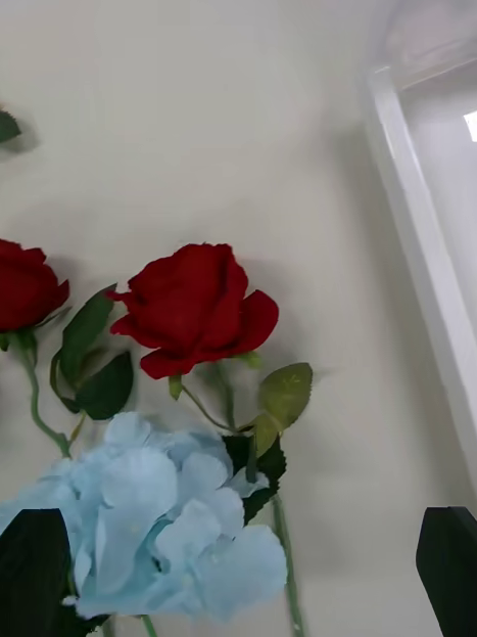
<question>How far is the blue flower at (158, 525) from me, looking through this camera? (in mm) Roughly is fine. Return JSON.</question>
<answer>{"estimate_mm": 199}</answer>
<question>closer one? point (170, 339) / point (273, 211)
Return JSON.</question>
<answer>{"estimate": "point (170, 339)"}</answer>
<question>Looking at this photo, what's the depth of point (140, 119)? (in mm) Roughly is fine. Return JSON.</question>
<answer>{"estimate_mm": 287}</answer>
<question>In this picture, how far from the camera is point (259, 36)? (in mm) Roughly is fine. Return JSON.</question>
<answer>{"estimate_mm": 267}</answer>
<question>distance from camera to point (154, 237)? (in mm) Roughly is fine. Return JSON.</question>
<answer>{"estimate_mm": 287}</answer>
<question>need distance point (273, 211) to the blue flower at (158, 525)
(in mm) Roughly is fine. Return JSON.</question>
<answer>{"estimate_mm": 198}</answer>
